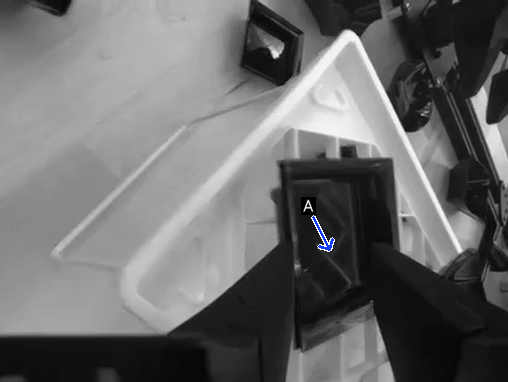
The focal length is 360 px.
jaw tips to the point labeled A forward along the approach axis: 1.8 centimeters
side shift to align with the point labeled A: right 0.2 centimeters
